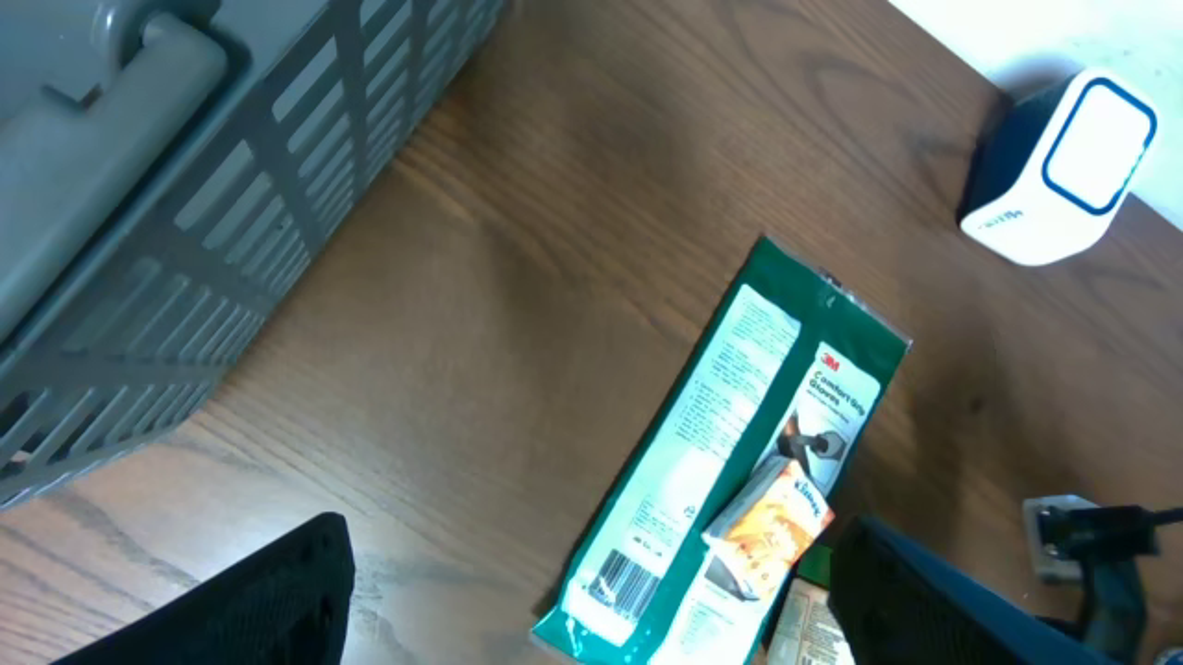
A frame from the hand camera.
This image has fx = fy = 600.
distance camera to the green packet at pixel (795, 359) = 41.5 cm
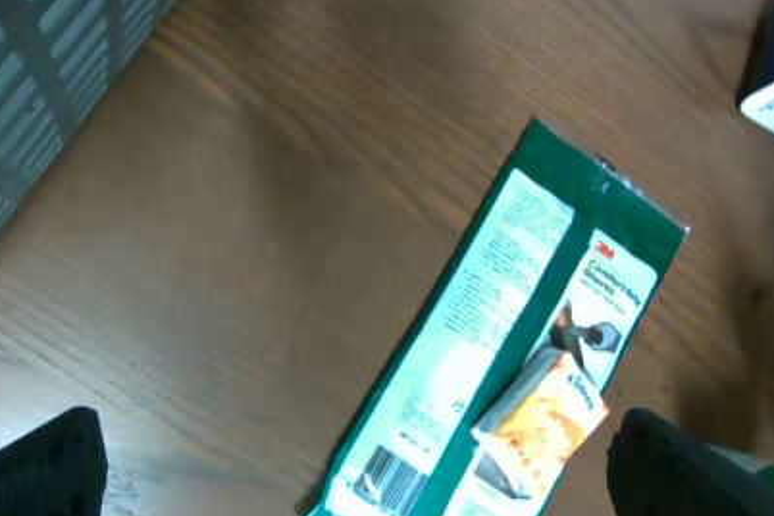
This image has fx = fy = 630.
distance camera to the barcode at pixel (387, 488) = 36.0 cm
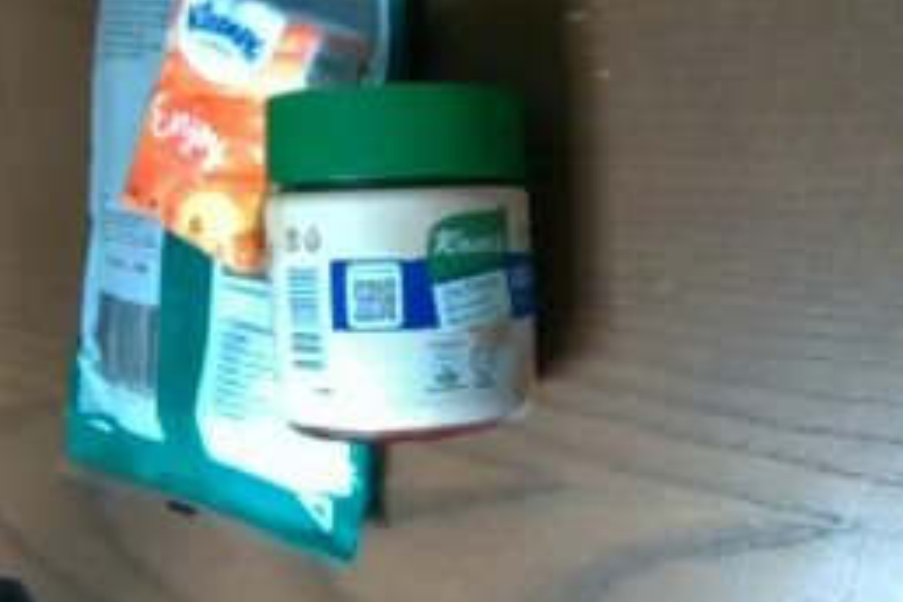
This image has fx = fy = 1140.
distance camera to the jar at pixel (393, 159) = 26.3 cm
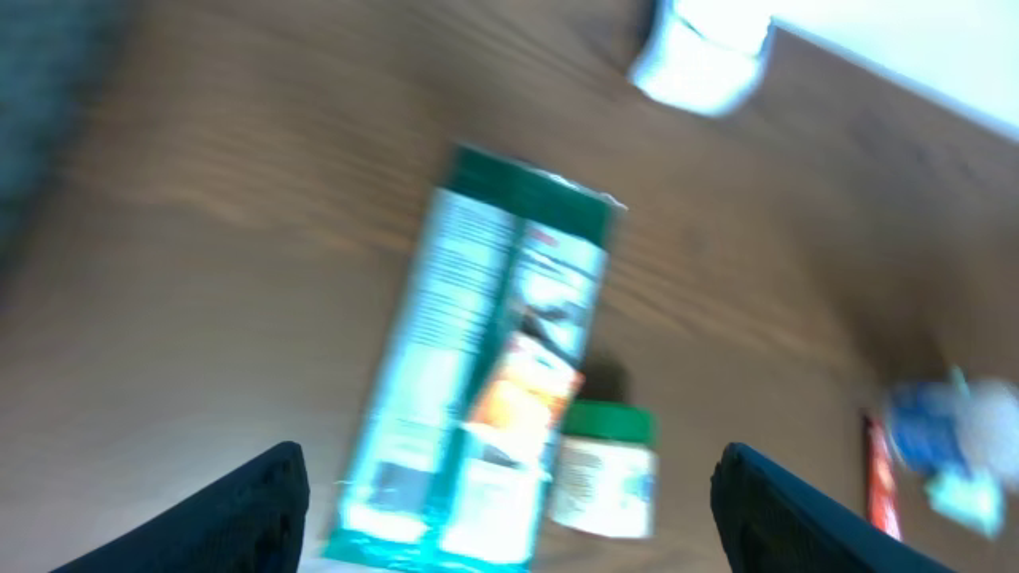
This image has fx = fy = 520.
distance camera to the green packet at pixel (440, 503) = 34.3 cm
